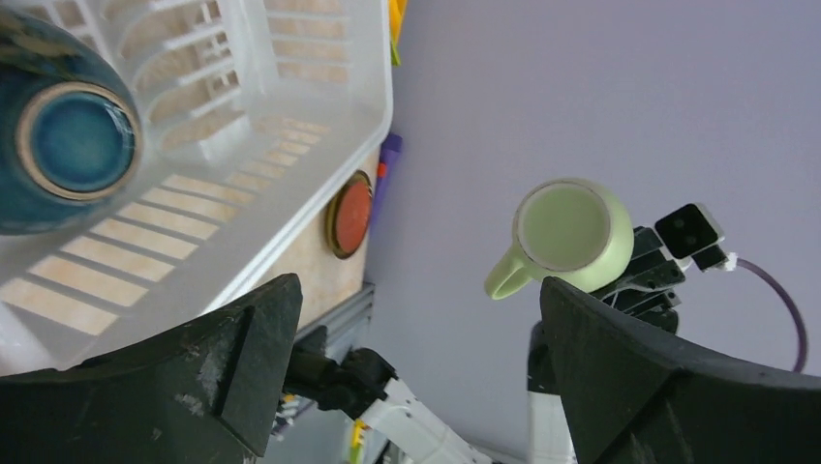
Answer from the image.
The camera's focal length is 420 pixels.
Would nudging the camera leftward bring the dish rack at (255, 74) closer to the middle of the view?
Yes
To group a napkin with the green mug, which side of the photo, left or right, should it be placed on?
Right
To hold on to the part of the dish rack at (255, 74) with a single half-width crop, which side should I cut away, left or right?
Right
